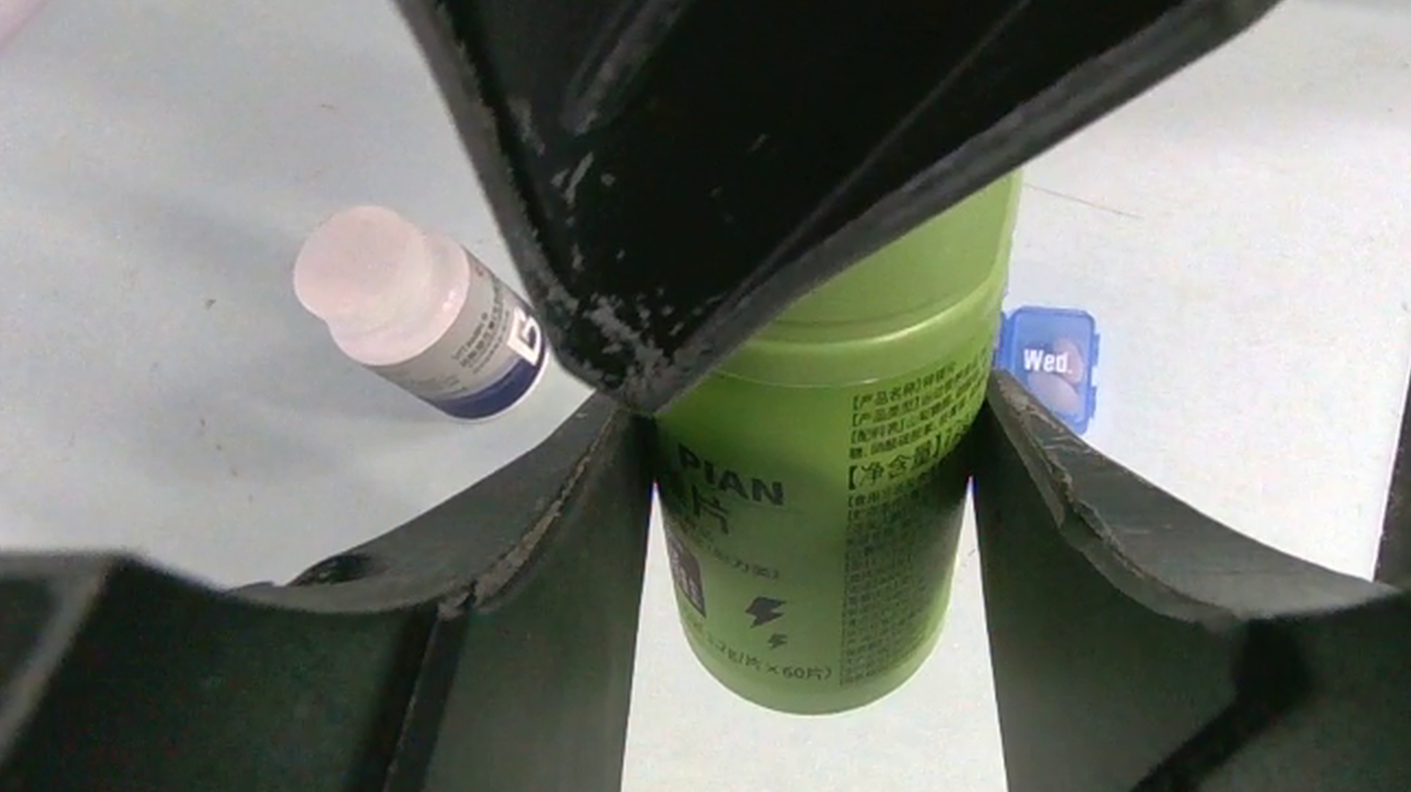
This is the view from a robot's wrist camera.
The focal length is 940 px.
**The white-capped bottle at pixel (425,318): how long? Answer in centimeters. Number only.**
9.2

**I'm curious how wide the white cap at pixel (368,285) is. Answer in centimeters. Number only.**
4.1

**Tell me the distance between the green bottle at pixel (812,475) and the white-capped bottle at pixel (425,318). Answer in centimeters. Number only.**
22.4

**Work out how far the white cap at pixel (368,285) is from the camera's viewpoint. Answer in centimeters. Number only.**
28.5

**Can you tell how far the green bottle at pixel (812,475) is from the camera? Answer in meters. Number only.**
0.112

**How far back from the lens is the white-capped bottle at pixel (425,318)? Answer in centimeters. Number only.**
29.7

